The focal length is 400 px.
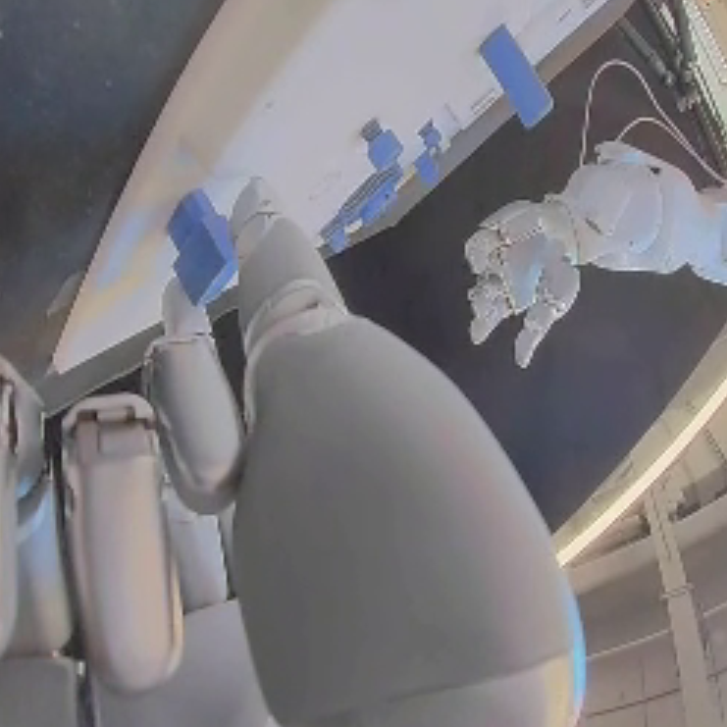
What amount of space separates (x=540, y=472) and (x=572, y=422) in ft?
0.594

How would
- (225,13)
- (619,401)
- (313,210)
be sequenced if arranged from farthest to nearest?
(619,401) > (313,210) > (225,13)

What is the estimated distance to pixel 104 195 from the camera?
9.1cm

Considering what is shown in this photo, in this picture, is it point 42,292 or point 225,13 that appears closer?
point 225,13

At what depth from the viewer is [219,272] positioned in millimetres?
116

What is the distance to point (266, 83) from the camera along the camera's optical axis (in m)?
0.078

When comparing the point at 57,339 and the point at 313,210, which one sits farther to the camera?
the point at 313,210

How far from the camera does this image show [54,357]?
138 millimetres

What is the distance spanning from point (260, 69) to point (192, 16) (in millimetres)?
18

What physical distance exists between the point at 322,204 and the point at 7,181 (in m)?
0.208

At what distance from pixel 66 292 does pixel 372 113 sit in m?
0.128

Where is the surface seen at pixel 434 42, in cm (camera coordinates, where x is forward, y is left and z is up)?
(12.2, -2.8, 8.9)

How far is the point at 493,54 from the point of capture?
0.155 meters

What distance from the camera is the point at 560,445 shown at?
1340 mm

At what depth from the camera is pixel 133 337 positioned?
0.197 metres

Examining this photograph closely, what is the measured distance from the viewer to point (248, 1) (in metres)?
0.068

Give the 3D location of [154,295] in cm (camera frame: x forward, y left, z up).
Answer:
(16.9, 9.8, 2.6)

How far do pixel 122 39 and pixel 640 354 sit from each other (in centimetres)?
161.8

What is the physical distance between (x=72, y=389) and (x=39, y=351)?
0.076 metres

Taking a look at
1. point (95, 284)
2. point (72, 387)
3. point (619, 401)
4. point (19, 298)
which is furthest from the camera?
point (619, 401)

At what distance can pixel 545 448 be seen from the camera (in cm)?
132.5

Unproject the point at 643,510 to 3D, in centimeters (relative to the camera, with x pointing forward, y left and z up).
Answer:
(252.4, -210.2, -85.5)

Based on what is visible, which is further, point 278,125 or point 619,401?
point 619,401
